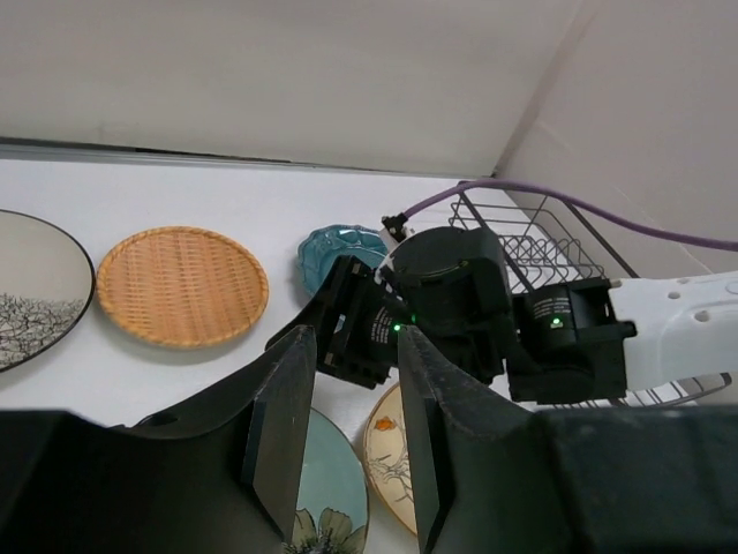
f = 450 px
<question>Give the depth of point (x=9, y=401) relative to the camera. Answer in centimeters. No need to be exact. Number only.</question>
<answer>37</answer>
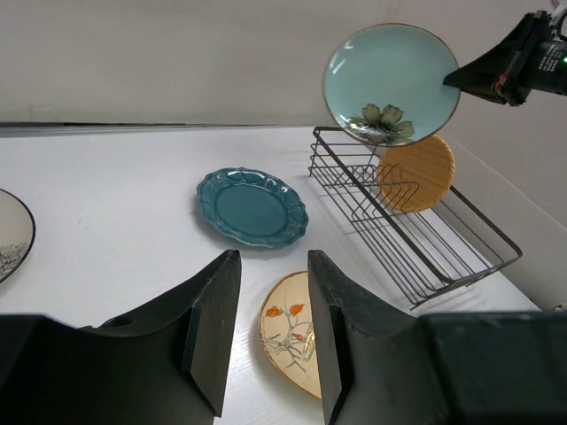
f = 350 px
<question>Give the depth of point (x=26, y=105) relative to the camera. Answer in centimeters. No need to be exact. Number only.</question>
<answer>59</answer>
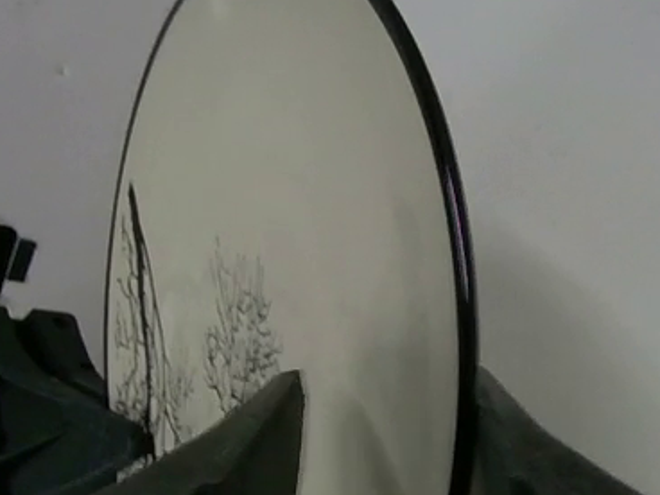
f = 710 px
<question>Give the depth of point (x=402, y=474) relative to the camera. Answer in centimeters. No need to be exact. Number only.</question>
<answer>13</answer>
